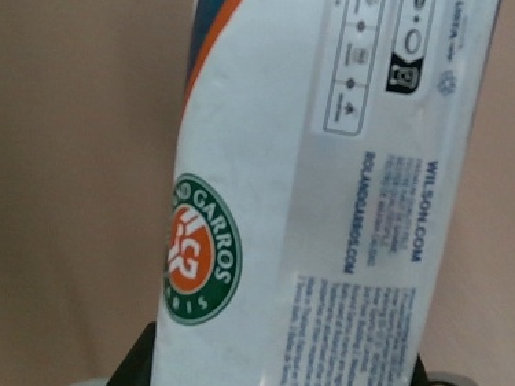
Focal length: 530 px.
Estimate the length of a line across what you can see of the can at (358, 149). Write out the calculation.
Real span: about 5.6 cm
Opposite edges: (180, 127), (461, 162)
Apparent span = sqrt((461 - 180)^2 + (162 - 127)^2) = 283 px
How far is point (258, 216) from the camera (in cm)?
9.9
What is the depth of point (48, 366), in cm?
28.8
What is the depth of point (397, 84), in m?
0.097
